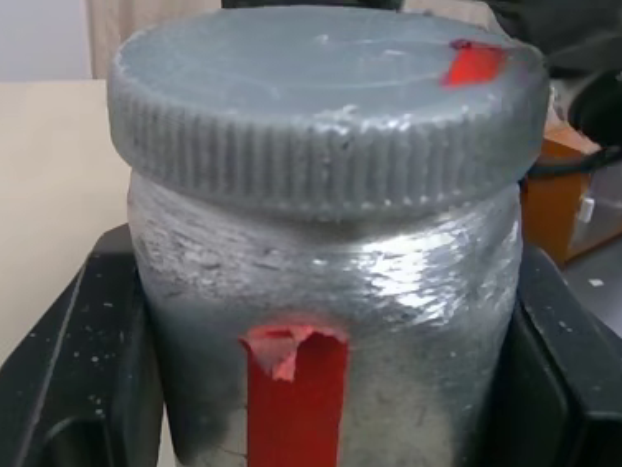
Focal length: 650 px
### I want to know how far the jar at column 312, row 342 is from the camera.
~6 centimetres

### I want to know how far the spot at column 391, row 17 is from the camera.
~9 centimetres

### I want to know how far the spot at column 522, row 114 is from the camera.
~6 centimetres

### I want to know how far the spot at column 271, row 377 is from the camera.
~6 centimetres

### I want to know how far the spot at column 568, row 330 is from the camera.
~7 centimetres

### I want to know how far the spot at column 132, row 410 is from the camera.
~6 centimetres

